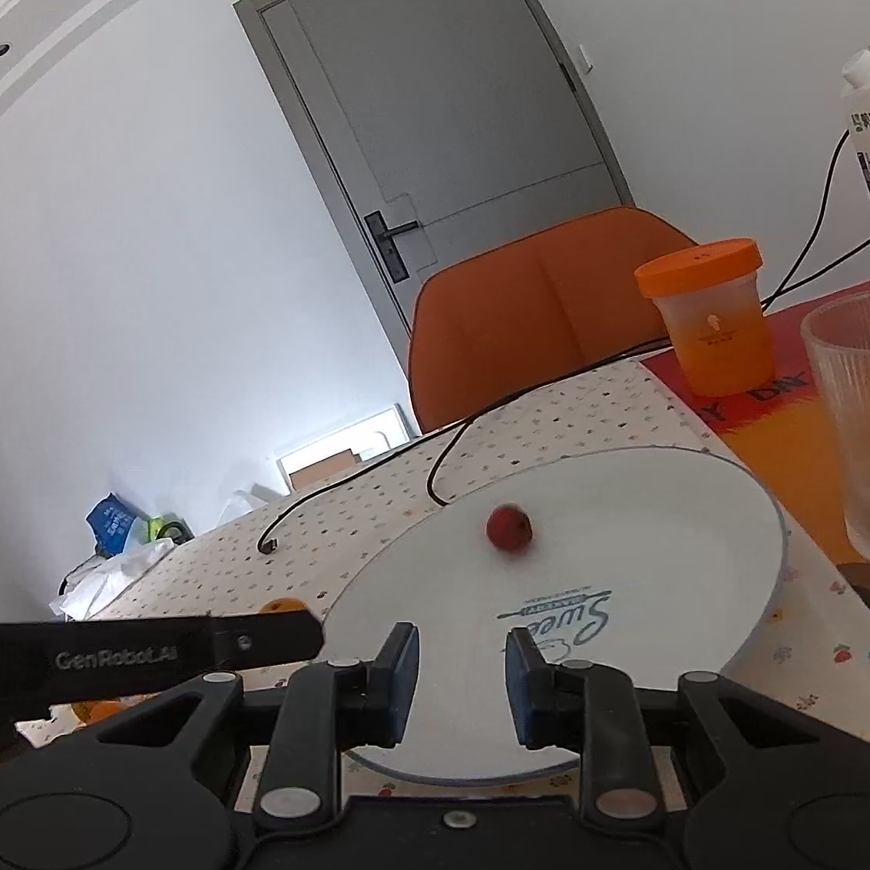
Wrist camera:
Question: When the small red fruit at column 510, row 526 and the orange-lidded jar are slid together sideways, which edge of the orange-lidded jar makes contact, right or left?
Answer: left

Question: Would a block dropped immediately to the image-right of the small red fruit at column 510, row 526 crowd the space between the small red fruit at column 510, row 526 and the orange-lidded jar?
Answer: yes

Question: If you slide a card upward over the picture from the bottom, which of the orange-lidded jar or the small red fruit at column 510, row 526 disappears sooner?
Answer: the small red fruit

